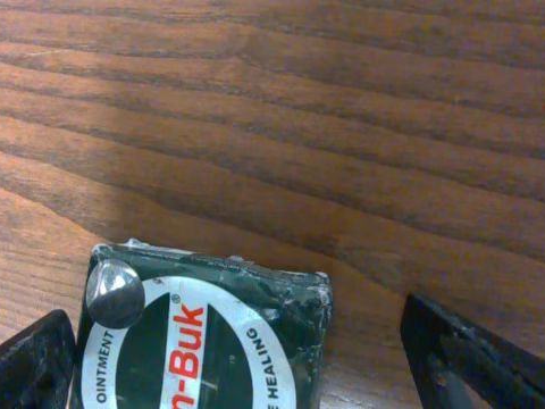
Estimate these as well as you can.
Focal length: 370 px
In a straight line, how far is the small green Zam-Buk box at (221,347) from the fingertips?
0.010 m.
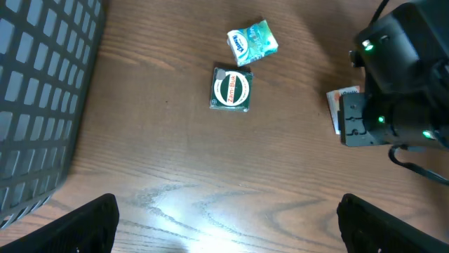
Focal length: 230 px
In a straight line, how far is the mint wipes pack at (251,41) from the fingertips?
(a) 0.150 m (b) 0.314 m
(b) 0.314 m
